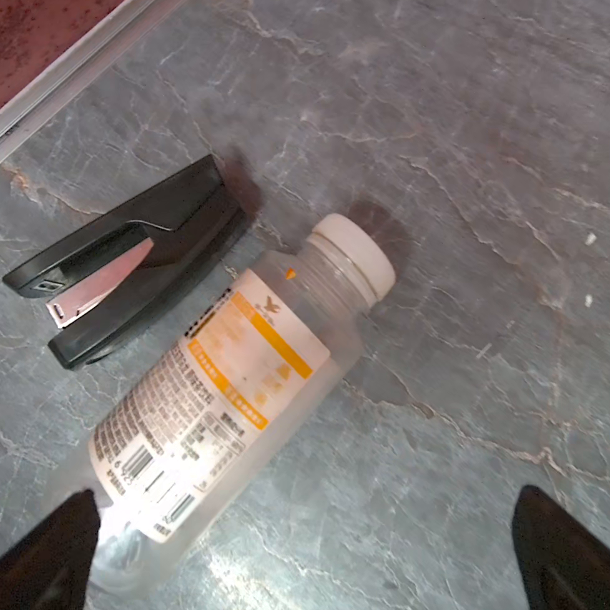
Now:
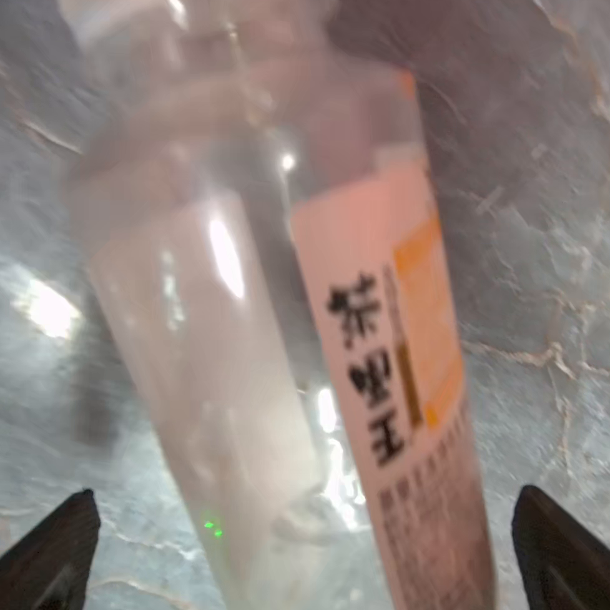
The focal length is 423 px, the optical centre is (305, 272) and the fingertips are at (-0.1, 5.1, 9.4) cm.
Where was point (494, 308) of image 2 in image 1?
[497, 418]
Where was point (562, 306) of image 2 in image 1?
[546, 421]
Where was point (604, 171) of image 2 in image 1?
[556, 336]
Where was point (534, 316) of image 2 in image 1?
[526, 426]
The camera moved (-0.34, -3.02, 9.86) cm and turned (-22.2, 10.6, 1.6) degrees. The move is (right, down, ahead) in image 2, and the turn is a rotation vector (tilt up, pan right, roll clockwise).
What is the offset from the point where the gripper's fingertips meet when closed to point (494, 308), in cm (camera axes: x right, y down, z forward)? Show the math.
In image 1: (497, 418)
Lens distortion: small
Corrected for the turn = (497, 418) rotated by (22.2, -10.6, -1.6) degrees = (403, 241)
Disparity in x = 403 - 494 = -91 px
Pixels from centre = 403 - 305 = 98 px
Depth = (focal length * move right - pixels from centre * move ahead) / disparity = (423 * (-0.34) - 98 * 9.86) / (-91) = (-143.82 - 966.28) / (-91) = -1110.1 / (-91) = 12.2 cm
Right of the camera = (x - centre x) * depth / focal length = (494 - 305) * 12.2 / 423 = 5.5 cm
Down from the camera = (y - centre y) * depth / focal length = (308 - 272) * 12.2 / 423 = 1.0 cm
Offset = (right, down, depth) - fingertips = (5.5, 1.0, 12.2) - (-0.1, 5.1, 9.4) = (5.6, -4.1, 2.8) cm
If I closed now, would that point be between the fingertips? no
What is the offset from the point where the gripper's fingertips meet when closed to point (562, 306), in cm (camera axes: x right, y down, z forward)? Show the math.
In image 1: (546, 421)
Lens distortion: small
Corrected for the turn = (546, 421) rotated by (22.2, -10.6, -1.6) degrees = (443, 241)
Disparity in x = 443 - 562 = -119 px
Pixels from centre = 443 - 305 = 138 px
Depth = (focal length * move right - pixels from centre * move ahead) / disparity = (423 * (-0.34) - 138 * 9.86) / (-119) = (-143.82 - 1360.68) / (-119) = -1504.5 / (-119) = 12.6 cm
Right of the camera = (x - centre x) * depth / focal length = (562 - 305) * 12.6 / 423 = 7.7 cm
Down from the camera = (y - centre y) * depth / focal length = (306 - 272) * 12.6 / 423 = 1.0 cm
Offset = (right, down, depth) - fingertips = (7.7, 1.0, 12.6) - (-0.1, 5.1, 9.4) = (7.8, -4.1, 3.2) cm
If I closed now, would that point be between the fingertips? no
